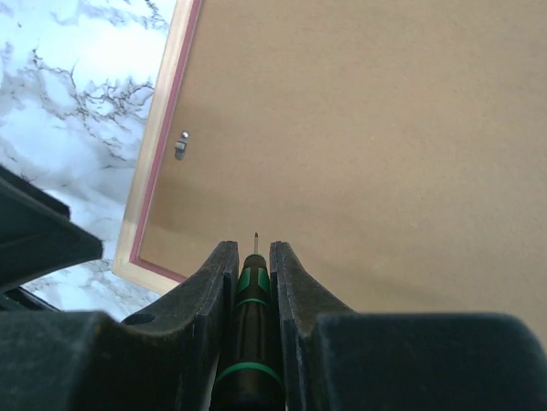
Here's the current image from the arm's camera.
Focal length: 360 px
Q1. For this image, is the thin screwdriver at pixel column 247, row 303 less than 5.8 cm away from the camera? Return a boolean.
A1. False

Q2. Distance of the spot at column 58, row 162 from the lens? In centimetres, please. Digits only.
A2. 33.1

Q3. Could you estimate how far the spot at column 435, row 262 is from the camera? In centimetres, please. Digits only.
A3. 22.7

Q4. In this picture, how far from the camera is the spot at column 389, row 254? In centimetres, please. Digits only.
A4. 23.6

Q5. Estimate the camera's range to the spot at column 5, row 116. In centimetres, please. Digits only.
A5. 35.1

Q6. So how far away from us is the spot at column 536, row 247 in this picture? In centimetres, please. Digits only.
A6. 21.3

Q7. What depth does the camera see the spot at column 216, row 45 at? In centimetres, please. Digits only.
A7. 27.1

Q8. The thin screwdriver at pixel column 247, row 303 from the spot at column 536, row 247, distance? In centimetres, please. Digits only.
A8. 19.5

